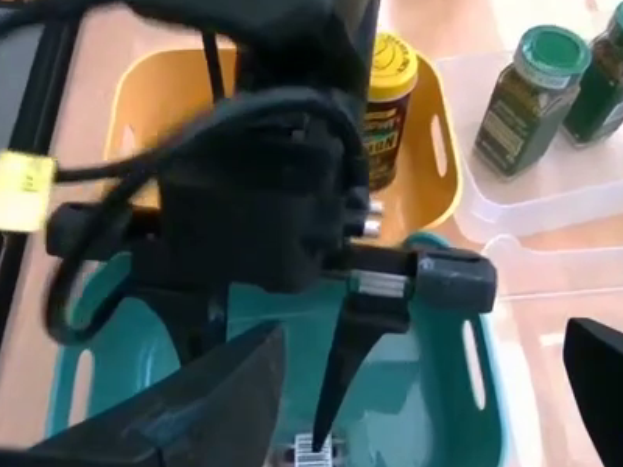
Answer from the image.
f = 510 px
If the wrist turned the camera away from the yellow tray at column 156, row 89, would it be turning left or right?
right
Which way does the yellow tray at column 156, row 89 travel if it's shoved inward, toward the photo's middle, right or left?
right
Suppose the image is cut in two down the middle and only the right piece is saved. Is the part of the teal tray at column 460, row 442 in the saved piece?
yes
